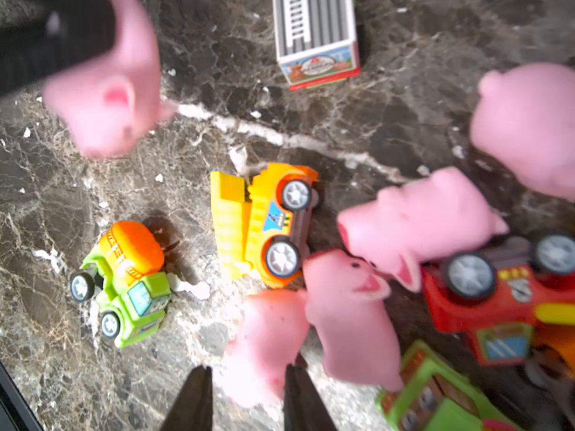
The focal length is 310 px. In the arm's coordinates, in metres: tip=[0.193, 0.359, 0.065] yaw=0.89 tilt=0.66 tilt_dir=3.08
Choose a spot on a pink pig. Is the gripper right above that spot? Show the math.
Pink pig: at (566, 131)
Going straight down, the gripper lands at: (270, 348)
Offset right in the picture ≈ 0.087 m
Offset up in the picture ≈ 0.069 m
Picture right, in the arm's axes = (cos(yaw), sin(yaw)) = (cos(0.89), sin(0.89)) = (0.629, 0.777)
Picture up, in the arm's axes = (-sin(yaw), cos(yaw)) = (-0.777, 0.629)
Move = offset right × picture right + offset up × picture up = 0.087 × (0.629, 0.777) + 0.069 × (-0.777, 0.629) = (0.001, 0.111) m
Target = tip + move = (0.193, 0.359) + (0.001, 0.111) = (0.194, 0.470) m
Distance to move = √(0.001² + 0.111²) = 0.111 m
Lined up (within 0.02 m)? 0.111 ≥ 0.02, so no
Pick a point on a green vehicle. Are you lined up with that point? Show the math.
Green vehicle: at (121, 265)
Going straight down, the gripper lands at: (270, 348)
Offset right in the picture ≈ -0.074 m
Offset up in the picture ≈ 0.023 m
Picture right, in the arm's axes = (cos(yaw), sin(yaw)) = (cos(0.89), sin(0.89)) = (0.629, 0.777)
Picture up, in the arm's axes = (-sin(yaw), cos(yaw)) = (-0.777, 0.629)
Move = offset right × picture right + offset up × picture up = -0.074 × (0.629, 0.777) + 0.023 × (-0.777, 0.629) = (-0.064, -0.043) m
Target = tip + move = (0.193, 0.359) + (-0.064, -0.043) = (0.129, 0.316) m
Distance to move = √((-0.064)² + (-0.043)²) = 0.077 m
Lined up (within 0.02 m)? 0.077 ≥ 0.02, so no
